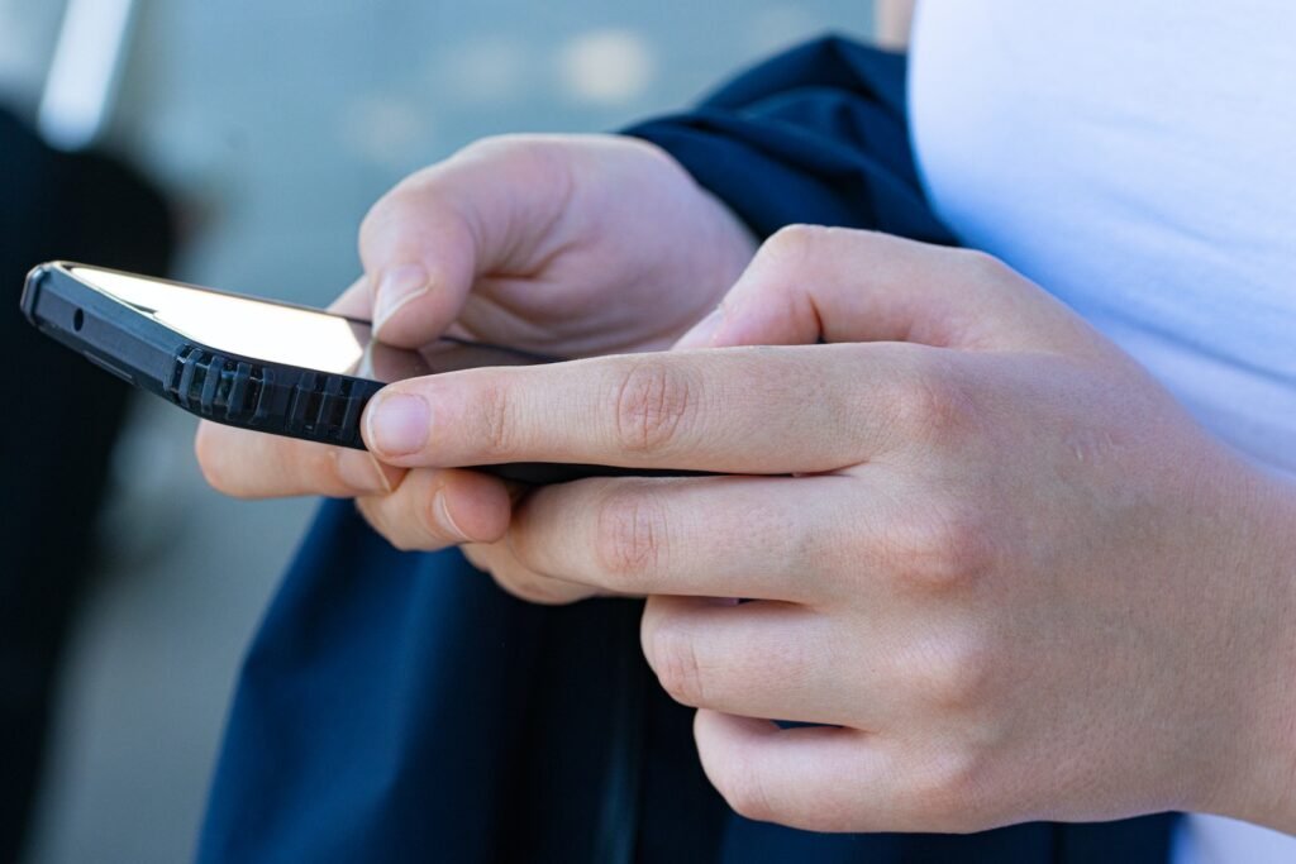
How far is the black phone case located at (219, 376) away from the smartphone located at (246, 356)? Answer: ~6 millimetres
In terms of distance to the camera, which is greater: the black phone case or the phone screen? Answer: The phone screen
